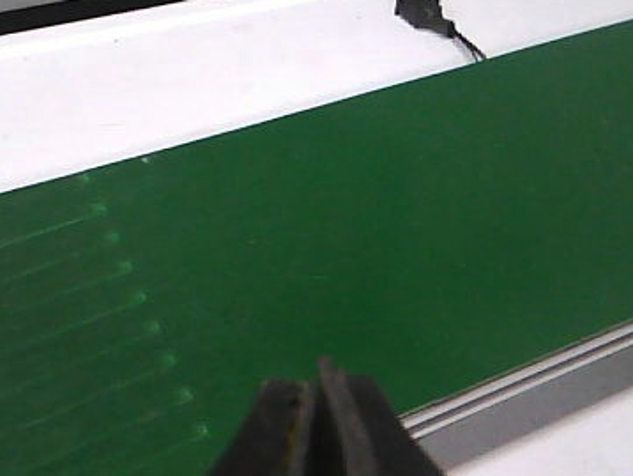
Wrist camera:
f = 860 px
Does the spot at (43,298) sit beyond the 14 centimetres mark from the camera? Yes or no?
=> yes
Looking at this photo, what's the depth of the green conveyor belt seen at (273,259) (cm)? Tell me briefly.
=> The distance between the lens and the green conveyor belt seen at (273,259) is 32.9 centimetres.
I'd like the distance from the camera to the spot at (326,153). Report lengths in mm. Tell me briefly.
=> The camera is separated from the spot at (326,153) by 366 millimetres.
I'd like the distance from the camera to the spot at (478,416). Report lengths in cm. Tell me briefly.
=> From the viewpoint of this photo, the spot at (478,416) is 37.1 centimetres away.
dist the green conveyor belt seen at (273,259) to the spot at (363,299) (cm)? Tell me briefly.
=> Straight-line distance, the green conveyor belt seen at (273,259) to the spot at (363,299): 3.8 centimetres.
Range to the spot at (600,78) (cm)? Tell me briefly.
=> Looking through the camera, the spot at (600,78) is about 41.5 centimetres away.
